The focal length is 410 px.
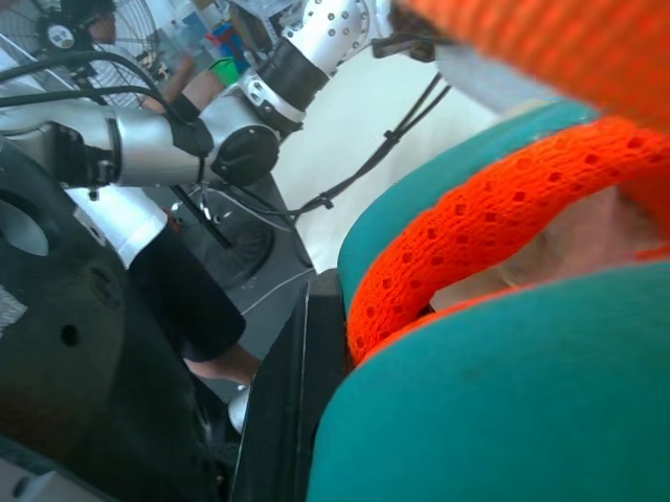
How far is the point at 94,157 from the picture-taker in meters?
0.300

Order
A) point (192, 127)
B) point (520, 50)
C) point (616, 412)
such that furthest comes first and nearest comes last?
point (192, 127), point (520, 50), point (616, 412)

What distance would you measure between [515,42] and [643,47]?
0.059 feet

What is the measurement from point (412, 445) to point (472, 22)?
0.070 meters

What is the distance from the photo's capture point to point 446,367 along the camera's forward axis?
0.171 ft

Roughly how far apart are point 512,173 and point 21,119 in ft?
1.017

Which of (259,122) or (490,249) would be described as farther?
(259,122)

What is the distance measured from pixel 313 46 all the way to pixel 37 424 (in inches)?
12.50

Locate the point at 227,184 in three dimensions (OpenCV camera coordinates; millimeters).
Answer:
(-94, -61, 383)

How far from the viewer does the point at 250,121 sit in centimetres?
35.8

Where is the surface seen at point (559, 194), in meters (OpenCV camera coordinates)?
(0.037, -0.009, 0.066)

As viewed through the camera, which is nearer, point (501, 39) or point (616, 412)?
point (616, 412)

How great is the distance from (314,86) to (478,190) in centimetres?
32.9

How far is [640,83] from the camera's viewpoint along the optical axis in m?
0.065

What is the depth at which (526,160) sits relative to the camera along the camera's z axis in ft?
0.221

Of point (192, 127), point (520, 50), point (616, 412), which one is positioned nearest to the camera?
point (616, 412)

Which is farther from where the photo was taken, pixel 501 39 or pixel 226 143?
pixel 226 143

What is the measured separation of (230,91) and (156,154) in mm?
94

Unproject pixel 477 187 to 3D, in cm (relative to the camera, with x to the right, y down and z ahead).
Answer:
(2.3, -1.0, 6.4)

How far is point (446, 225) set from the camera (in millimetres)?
62

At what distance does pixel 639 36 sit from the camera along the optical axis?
6.0 centimetres

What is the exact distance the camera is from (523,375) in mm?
50

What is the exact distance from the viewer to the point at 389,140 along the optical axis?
403 millimetres
